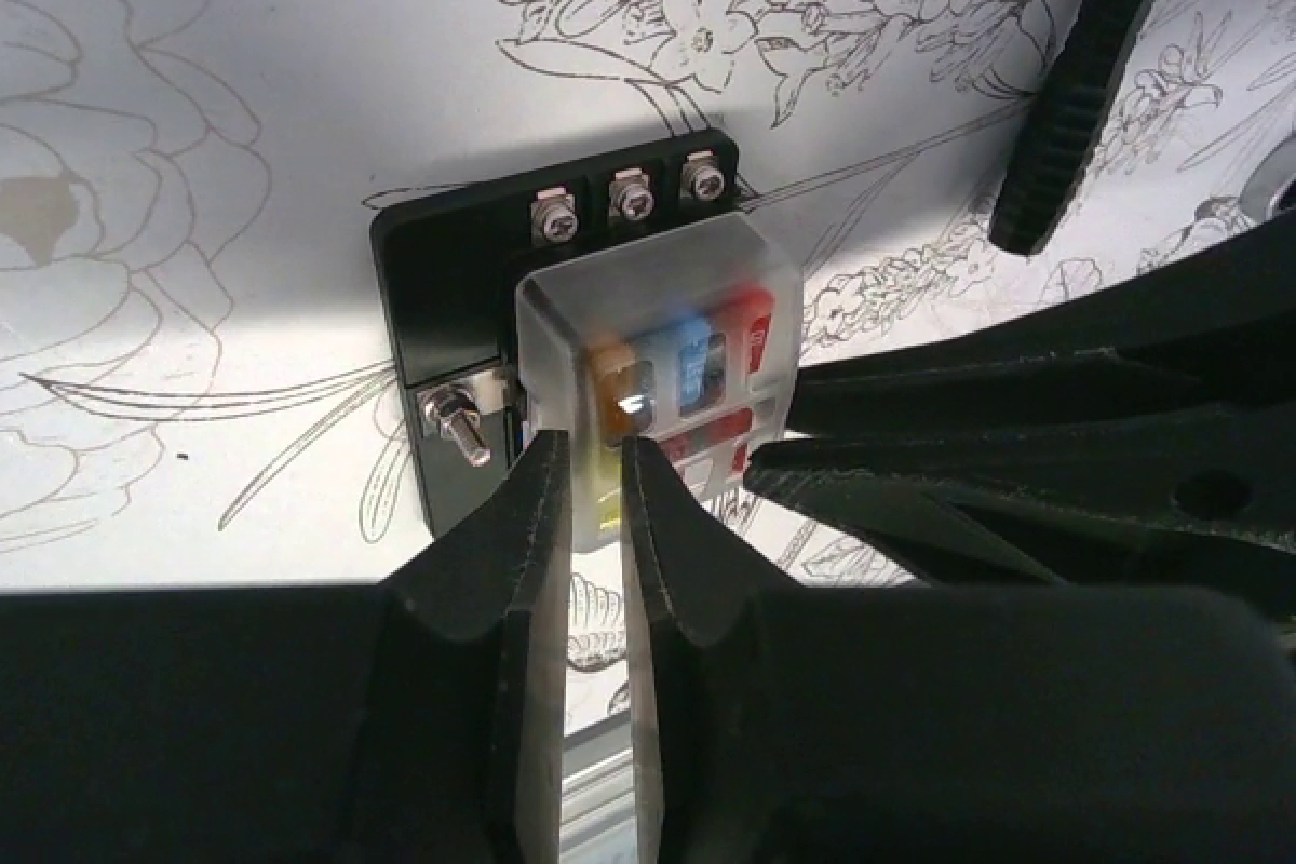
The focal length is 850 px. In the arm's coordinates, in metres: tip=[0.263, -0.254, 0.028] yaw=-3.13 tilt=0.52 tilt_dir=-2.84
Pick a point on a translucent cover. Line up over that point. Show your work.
Translucent cover: pixel (659, 335)
Where the gripper would land: (532, 394)
Error right in the image ≈ 0.018 m
Error up in the image ≈ 0.018 m
Image right, in the arm's axes = (cos(yaw), sin(yaw)) = (cos(-3.13), sin(-3.13)) = (-1.000, -0.012)
Image up, in the arm's axes = (-sin(yaw), cos(yaw)) = (0.012, -1.000)
Move = error right * image right + error up * image up = 0.018 * (-1.000, -0.012) + 0.018 * (0.012, -1.000) = (-0.018, -0.018) m
Target = tip + move = (0.263, -0.254) + (-0.018, -0.018) = (0.245, -0.272) m
Distance to move = sqrt((-0.018)^2 + (-0.018)^2) = 0.025 m
Lined up before moving (within 0.02 m)? 0.025 >= 0.02, so no
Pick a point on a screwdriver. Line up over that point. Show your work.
Screwdriver: pixel (1053, 150)
Where the gripper would land: (532, 394)
Error right in the image ≈ 0.136 m
Error up in the image ≈ 0.015 m
Image right, in the arm's axes = (cos(yaw), sin(yaw)) = (cos(-3.13), sin(-3.13)) = (-1.000, -0.012)
Image up, in the arm's axes = (-sin(yaw), cos(yaw)) = (0.012, -1.000)
Move = error right * image right + error up * image up = 0.136 * (-1.000, -0.012) + 0.015 * (0.012, -1.000) = (-0.136, -0.017) m
Target = tip + move = (0.263, -0.254) + (-0.136, -0.017) = (0.127, -0.271) m
Distance to move = sqrt((-0.136)^2 + (-0.017)^2) = 0.137 m
Lined up before moving (within 0.02 m)? 0.137 >= 0.02, so no
